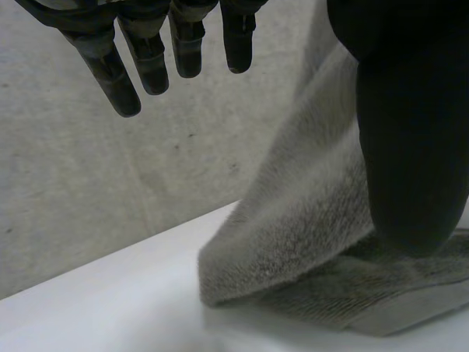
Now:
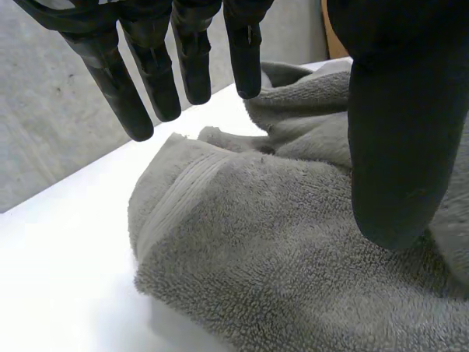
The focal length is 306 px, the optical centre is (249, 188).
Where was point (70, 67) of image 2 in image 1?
[191, 128]
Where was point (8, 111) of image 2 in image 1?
[131, 163]
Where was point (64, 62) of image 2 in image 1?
[187, 124]
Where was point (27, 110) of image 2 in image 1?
[146, 163]
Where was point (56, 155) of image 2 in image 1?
[161, 208]
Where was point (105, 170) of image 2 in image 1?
[201, 230]
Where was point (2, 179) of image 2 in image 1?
[111, 224]
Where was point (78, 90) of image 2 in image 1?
[194, 149]
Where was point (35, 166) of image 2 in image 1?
[140, 216]
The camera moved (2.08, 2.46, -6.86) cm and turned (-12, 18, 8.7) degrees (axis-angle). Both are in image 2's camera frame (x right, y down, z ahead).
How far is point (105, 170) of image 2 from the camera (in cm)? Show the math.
Same point in image 1: (201, 230)
Lens distortion: small
Corrected for the turn = (201, 230) rotated by (12, -18, -8.7) degrees = (98, 182)
Disparity in y = 182 - 170 = 12 px
Pixels from centre = 182 - 188 = -6 px
Depth = (focal length * move down - pixels from centre * move ahead) / disparity = (306 * 2.46 - (-6) * (-6.86)) / 12 = (752.76 - 41.16) / 12 = 711.6 / 12 = 59.3 cm
